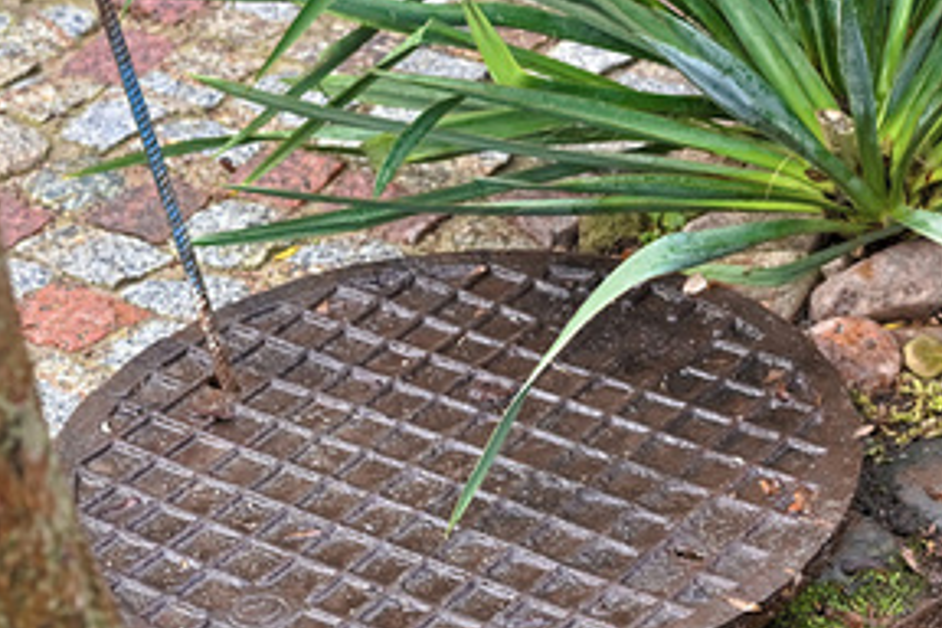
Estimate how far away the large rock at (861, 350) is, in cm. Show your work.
Opposite edges: (815, 344), (902, 345)
Real size ≈ 13.7 cm
Apparent size = sqrt((902 - 815)^2 + (345 - 344)^2) = 87 px
Focal length ≈ 2260 px
Depth = focal length * real size / apparent size = 2260 * 13.7 / 87 = 355.9 cm
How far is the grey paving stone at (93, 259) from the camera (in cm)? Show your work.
Opposite edges: (26, 241), (158, 270)
Real size ≈ 24.1 cm
Apparent size = sqrt((158 - 26)^2 + (270 - 241)^2) = 135 px
Depth = focal length * real size / apparent size = 2260 * 24.1 / 135 = 403.5 cm
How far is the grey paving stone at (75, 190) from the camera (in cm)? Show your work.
Opposite edges: (18, 180), (140, 184)
Real size ≈ 22.5 cm
Apparent size = sqrt((140 - 18)^2 + (184 - 180)^2) = 122 px
Depth = focal length * real size / apparent size = 2260 * 22.5 / 122 = 416.8 cm
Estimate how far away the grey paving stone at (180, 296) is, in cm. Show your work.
Opposite edges: (120, 291), (245, 296)
Real size ≈ 21.8 cm
Apparent size = sqrt((245 - 120)^2 + (296 - 291)^2) = 125 px
Depth = focal length * real size / apparent size = 2260 * 21.8 / 125 = 394.1 cm
